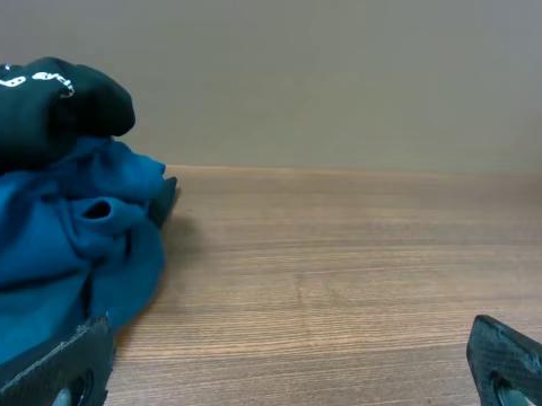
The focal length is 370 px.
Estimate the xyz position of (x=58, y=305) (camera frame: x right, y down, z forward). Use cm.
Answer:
(-14.7, 7.1, 26.2)

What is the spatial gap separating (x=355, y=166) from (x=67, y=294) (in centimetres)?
50.2

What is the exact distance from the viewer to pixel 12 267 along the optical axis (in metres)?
0.248

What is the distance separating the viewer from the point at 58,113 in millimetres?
268

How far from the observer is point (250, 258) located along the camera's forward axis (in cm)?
41.0

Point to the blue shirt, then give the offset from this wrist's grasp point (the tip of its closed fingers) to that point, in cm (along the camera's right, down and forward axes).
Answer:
(34, 248), offset (-16.4, -0.3, 16.0)

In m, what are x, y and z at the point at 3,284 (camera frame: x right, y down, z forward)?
(-0.177, 0.054, 0.253)

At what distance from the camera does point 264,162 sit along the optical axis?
2.077 ft

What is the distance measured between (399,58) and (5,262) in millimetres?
554

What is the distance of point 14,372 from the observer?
67mm

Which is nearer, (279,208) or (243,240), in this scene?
(243,240)

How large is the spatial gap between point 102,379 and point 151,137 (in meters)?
0.542

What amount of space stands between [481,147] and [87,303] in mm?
671

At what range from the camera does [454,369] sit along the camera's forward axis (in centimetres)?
29.5

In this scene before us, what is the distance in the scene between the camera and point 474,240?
0.472 meters

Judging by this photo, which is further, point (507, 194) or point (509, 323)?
point (507, 194)

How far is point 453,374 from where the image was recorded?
0.955 ft

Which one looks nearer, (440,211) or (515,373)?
(515,373)
